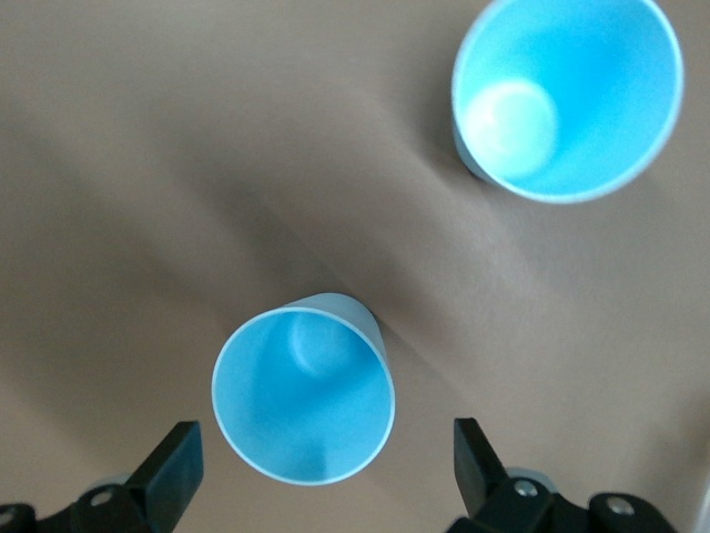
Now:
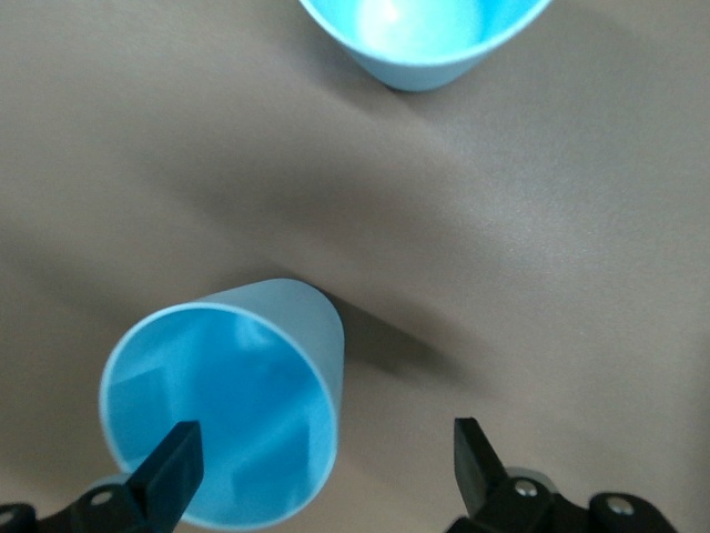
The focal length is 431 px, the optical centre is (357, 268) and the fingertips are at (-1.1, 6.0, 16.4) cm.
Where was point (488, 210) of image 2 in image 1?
[519, 286]
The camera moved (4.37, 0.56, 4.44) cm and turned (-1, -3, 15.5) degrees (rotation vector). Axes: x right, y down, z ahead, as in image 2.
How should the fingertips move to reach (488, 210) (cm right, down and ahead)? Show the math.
Same point in image 1: (519, 286)
Lens distortion: small
Without the rotation = (519, 286) rotated by (1, 3, -15.5) degrees = (543, 231)
Shift in x = 543 - 488 = 55 px
Pixels from centre = 543 - 357 = 186 px
Depth = (focal length * move right - pixels from centre * move ahead) / shift = (431 * 4.37 - 186 * 4.44) / 55 = (1883.47 - 825.84) / 55 = 1057.63 / 55 = 19.2 cm
Right of the camera = (x - centre x) * depth / focal length = (488 - 357) * 19.2 / 431 = 5.8 cm
Down from the camera = (y - centre y) * depth / focal length = (210 - 268) * 19.2 / 431 = -2.6 cm
From the fingertips = (right, down, depth) - fingertips = (5.8, -2.6, 19.2) - (-1.1, 6.0, 16.4) = (6.9, -8.6, 2.8) cm
Between the fingers? no
